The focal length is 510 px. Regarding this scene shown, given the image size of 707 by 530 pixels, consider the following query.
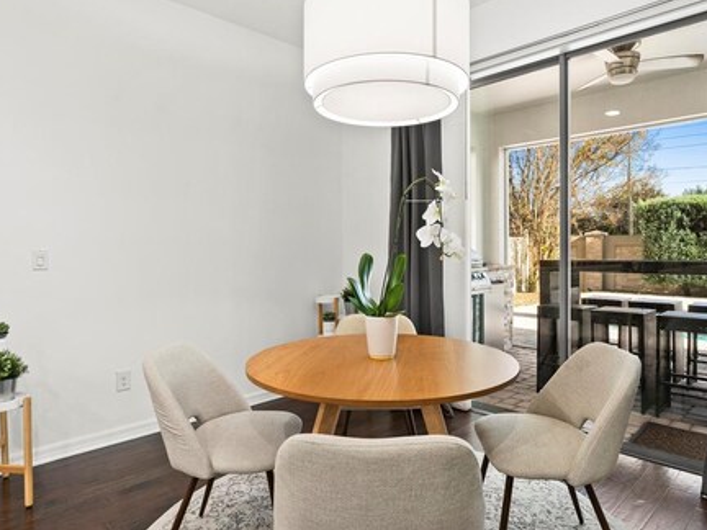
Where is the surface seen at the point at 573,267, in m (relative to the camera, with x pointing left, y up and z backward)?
(-1.35, -0.01, -3.08)

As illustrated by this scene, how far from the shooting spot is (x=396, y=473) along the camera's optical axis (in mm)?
1043

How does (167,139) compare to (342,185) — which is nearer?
(167,139)

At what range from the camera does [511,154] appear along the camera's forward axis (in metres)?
3.41

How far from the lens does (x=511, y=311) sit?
3484 mm

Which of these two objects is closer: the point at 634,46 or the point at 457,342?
the point at 457,342

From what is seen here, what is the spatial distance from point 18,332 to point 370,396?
2.17m

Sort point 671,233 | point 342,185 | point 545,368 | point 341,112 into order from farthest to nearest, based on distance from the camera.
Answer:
point 342,185 → point 545,368 → point 671,233 → point 341,112

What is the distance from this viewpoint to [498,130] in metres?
3.48

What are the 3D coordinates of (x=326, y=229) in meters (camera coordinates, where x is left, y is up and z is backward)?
(0.22, 0.29, -4.18)

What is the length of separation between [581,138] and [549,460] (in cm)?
210

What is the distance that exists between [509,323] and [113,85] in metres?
2.94

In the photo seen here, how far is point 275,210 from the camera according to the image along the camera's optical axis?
3829 millimetres

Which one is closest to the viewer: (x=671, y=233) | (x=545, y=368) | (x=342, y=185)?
(x=671, y=233)

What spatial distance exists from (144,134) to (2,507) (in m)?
2.06

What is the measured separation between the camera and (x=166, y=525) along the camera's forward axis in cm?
208

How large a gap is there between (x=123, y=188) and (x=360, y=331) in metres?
1.66

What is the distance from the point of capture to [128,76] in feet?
10.1

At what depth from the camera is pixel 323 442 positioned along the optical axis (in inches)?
42.1

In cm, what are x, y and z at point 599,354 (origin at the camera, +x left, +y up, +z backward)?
(-92, -33, -187)

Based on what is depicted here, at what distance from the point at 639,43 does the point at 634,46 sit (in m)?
0.03

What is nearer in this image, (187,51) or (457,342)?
(457,342)

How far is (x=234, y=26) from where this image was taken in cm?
355
